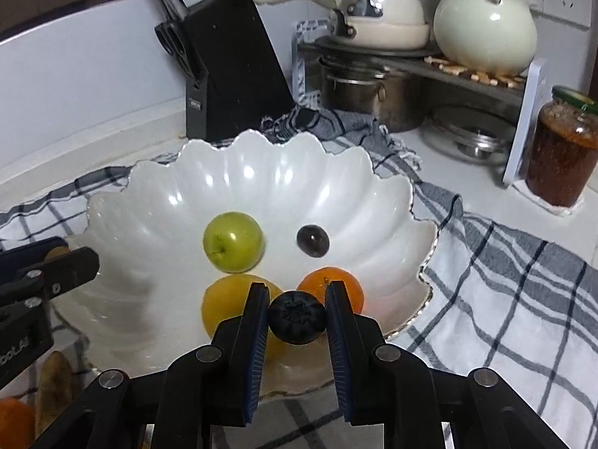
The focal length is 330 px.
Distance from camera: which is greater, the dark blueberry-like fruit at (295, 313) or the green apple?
The green apple

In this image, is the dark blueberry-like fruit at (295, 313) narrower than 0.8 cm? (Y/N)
N

